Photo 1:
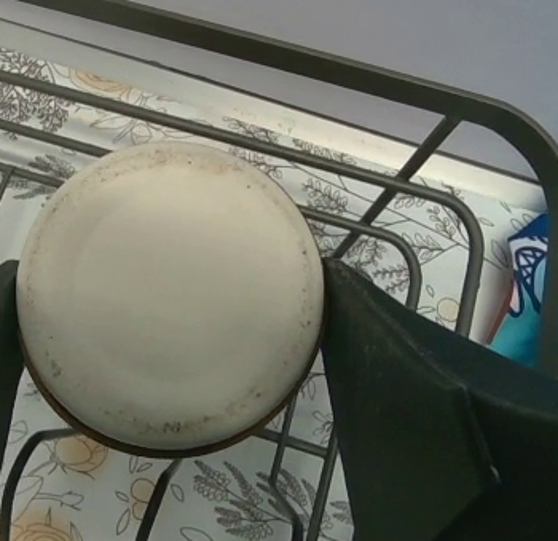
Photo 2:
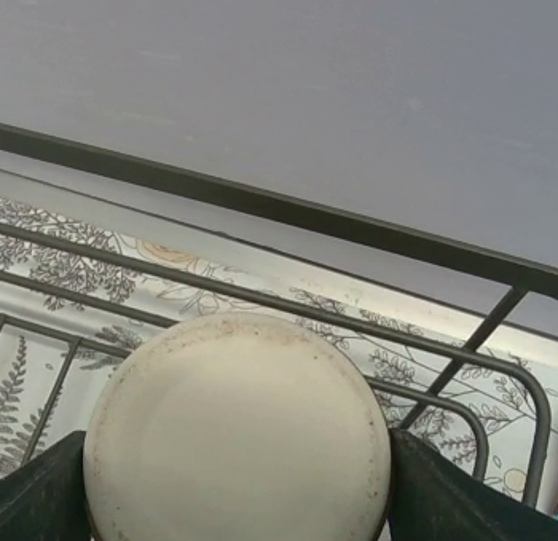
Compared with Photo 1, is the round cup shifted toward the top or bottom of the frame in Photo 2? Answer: Bottom
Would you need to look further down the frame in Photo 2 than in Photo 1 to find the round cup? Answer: Yes
